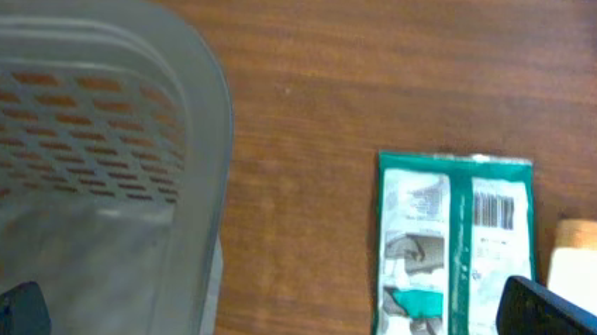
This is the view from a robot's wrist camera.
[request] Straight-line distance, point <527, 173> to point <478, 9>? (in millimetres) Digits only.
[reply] 208
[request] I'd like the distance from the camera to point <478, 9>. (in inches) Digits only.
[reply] 20.8
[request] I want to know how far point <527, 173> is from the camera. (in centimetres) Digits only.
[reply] 44.1
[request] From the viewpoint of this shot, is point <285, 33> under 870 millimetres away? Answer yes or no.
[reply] yes
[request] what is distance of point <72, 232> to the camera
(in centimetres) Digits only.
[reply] 41.7
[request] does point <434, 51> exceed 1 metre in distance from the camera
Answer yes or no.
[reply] no
